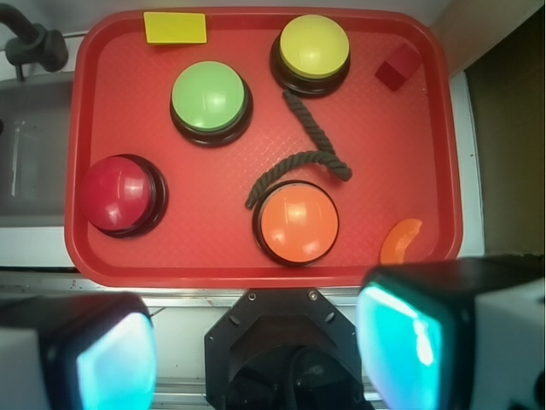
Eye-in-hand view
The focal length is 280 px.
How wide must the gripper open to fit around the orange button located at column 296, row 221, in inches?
Maybe 3.2 inches.
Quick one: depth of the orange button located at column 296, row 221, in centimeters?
Somewhere near 25.7 centimeters.
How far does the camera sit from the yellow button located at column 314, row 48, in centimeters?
The depth is 27.3 centimeters.
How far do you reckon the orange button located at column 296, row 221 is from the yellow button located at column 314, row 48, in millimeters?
I get 173 millimeters.
